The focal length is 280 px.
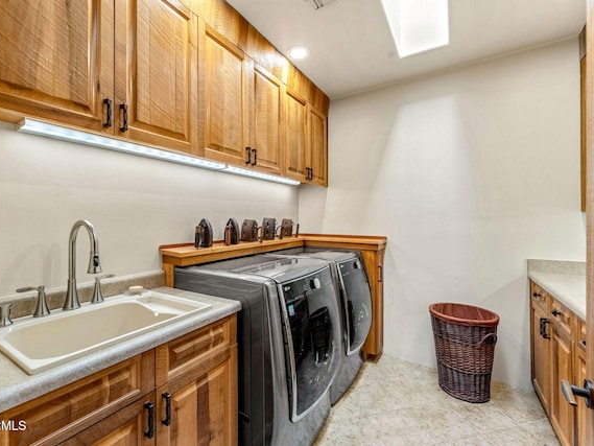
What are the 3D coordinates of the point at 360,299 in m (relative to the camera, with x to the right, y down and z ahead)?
(0.48, 0.58, 2.16)

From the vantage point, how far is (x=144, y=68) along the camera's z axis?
4.10ft

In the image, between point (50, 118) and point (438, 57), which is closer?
point (50, 118)

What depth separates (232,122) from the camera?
5.72 feet

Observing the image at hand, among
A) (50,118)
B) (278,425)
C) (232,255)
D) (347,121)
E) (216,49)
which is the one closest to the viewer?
(50,118)

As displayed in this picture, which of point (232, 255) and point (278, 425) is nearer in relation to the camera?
point (278, 425)

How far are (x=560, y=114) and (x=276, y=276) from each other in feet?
7.88

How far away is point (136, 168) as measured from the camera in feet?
5.01

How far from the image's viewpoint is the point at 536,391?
2086 mm

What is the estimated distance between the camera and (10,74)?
0.87 meters

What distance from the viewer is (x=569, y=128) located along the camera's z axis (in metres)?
2.12

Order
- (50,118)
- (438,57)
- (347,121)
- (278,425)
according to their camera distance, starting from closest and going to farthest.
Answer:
(50,118), (278,425), (438,57), (347,121)

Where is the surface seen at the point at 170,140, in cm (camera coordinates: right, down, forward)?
(-63, -41, 138)

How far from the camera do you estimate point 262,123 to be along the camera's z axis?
2.02 meters

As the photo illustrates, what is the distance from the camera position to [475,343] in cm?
201

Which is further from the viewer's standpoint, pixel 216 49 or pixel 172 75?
pixel 216 49

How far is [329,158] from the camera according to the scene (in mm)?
3018

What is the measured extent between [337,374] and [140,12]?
2211mm

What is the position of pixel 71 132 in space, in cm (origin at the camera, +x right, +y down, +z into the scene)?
(-93, -37, 112)

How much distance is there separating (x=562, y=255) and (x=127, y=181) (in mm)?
2947

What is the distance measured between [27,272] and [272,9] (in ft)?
6.23

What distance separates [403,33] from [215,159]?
70.7 inches

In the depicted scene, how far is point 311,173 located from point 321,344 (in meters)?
1.61
